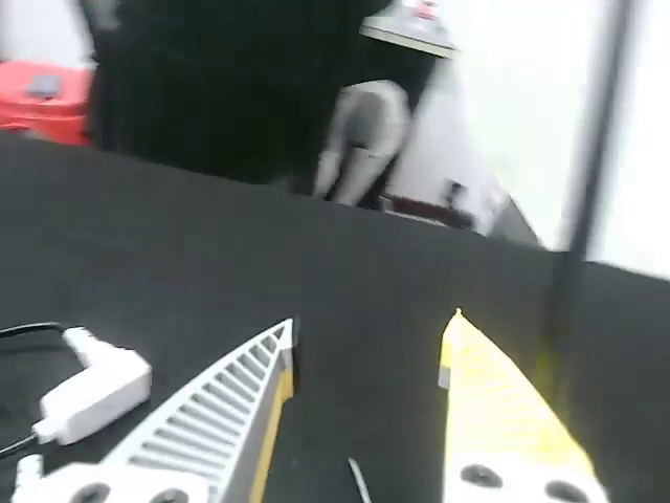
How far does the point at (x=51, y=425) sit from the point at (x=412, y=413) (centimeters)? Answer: Just about 22.3 cm.
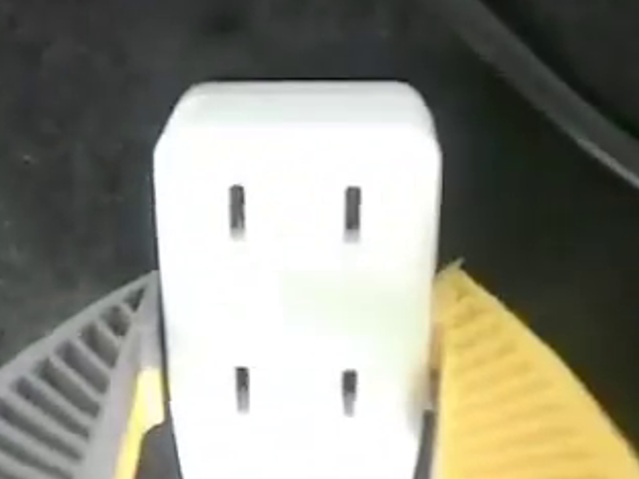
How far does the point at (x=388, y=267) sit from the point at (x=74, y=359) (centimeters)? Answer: Just about 3.9 cm.
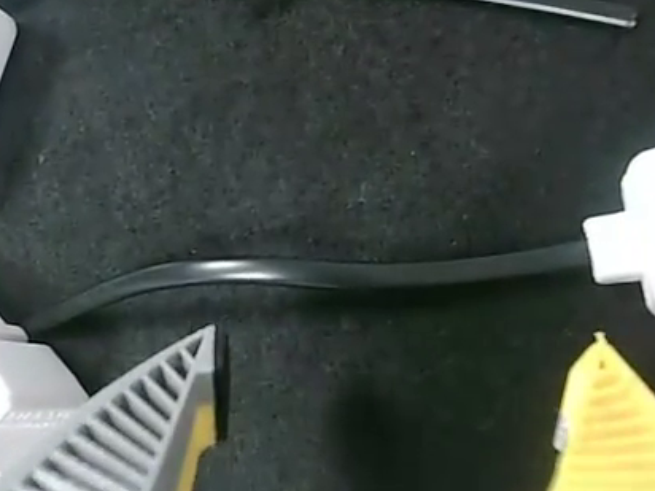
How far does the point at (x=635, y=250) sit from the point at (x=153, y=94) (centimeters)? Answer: Just about 11.6 cm.
